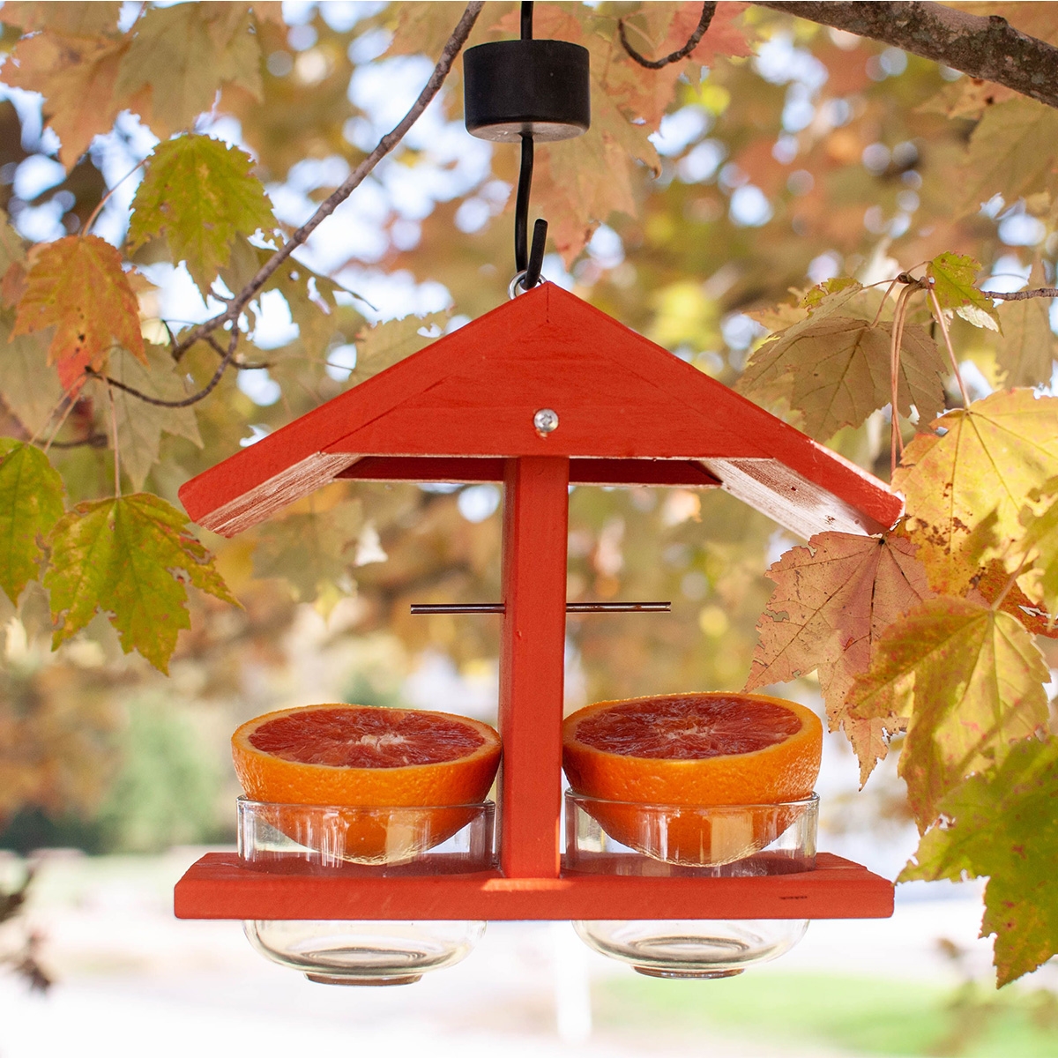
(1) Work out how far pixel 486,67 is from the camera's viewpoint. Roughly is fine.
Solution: around 58 cm
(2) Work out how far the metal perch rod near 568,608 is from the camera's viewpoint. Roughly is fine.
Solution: around 57 cm
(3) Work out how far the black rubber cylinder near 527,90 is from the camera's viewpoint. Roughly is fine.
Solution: around 58 cm
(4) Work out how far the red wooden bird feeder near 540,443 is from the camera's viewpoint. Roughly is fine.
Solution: around 52 cm
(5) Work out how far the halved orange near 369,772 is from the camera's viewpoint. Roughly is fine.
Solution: around 52 cm
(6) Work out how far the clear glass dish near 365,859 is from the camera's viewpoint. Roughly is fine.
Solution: around 53 cm
